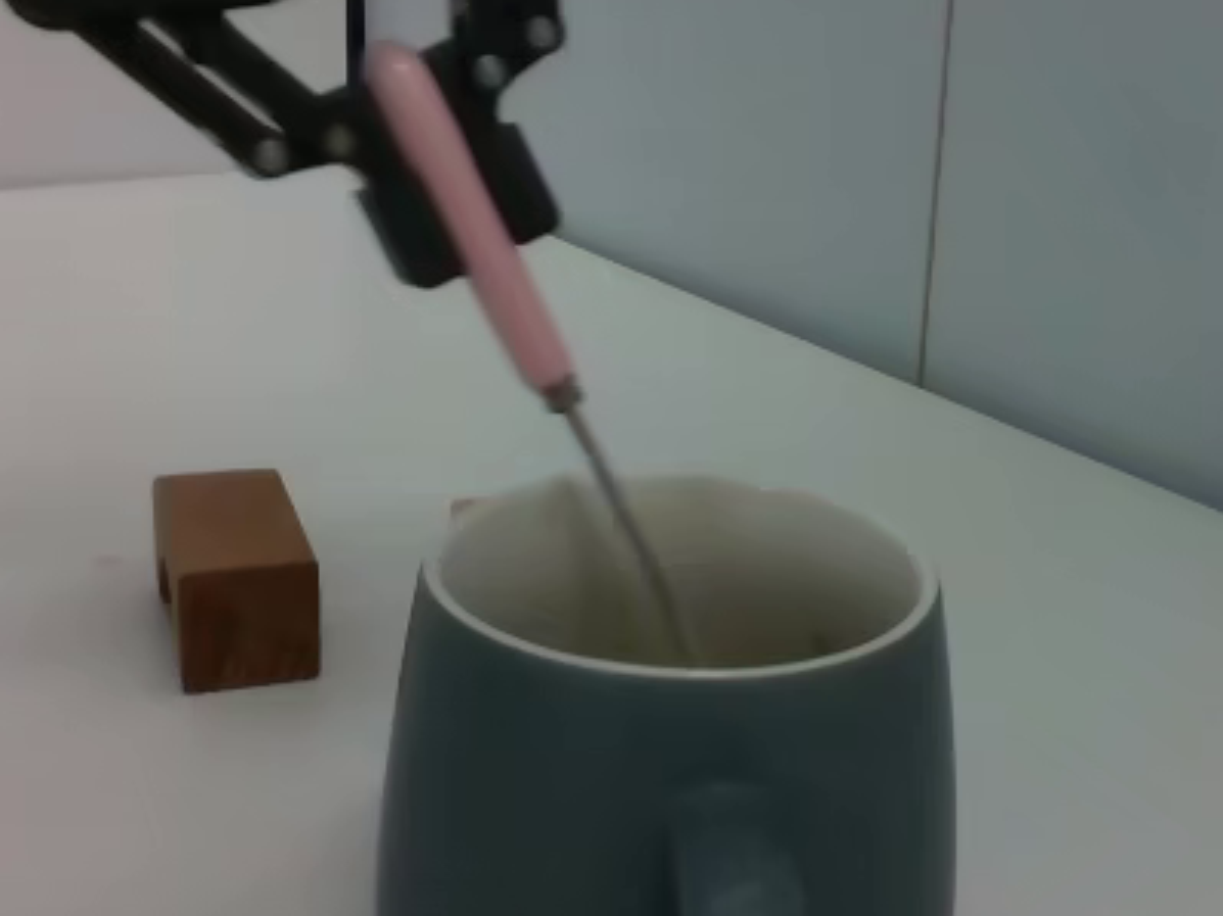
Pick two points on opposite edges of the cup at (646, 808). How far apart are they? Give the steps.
True size ~ 8.4 cm
Edges: (384, 808), (954, 808)
Size in the image = 954 - 384 = 570 px
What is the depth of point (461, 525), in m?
0.288
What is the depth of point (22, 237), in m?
0.754
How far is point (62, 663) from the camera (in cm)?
41.9
